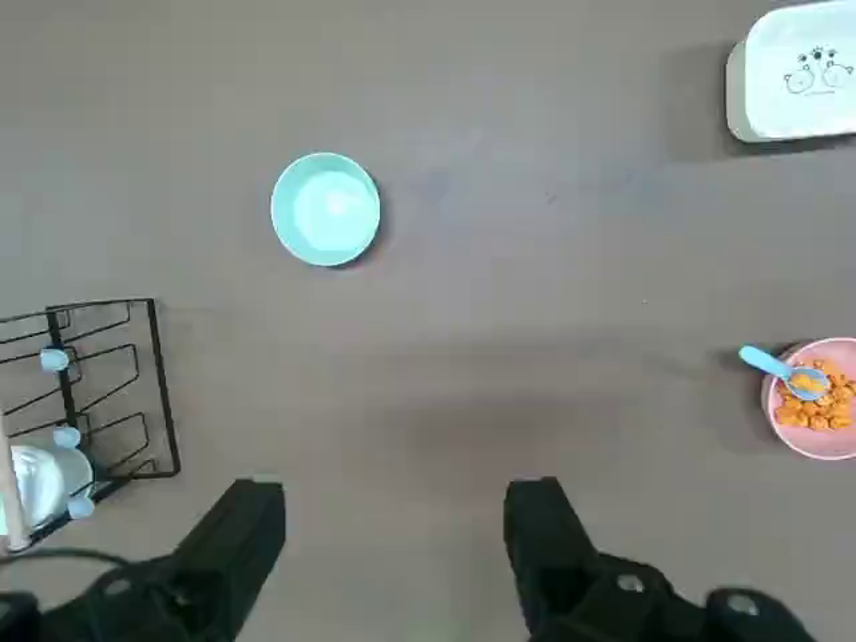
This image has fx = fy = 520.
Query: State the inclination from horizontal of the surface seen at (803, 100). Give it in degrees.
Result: 3°
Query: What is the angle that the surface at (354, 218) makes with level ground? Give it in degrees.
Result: 3°
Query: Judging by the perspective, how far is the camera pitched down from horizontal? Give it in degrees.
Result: 81°
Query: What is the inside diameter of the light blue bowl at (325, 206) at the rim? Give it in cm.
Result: 11.1 cm
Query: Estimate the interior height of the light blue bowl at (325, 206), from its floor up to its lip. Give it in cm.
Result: 3.6 cm
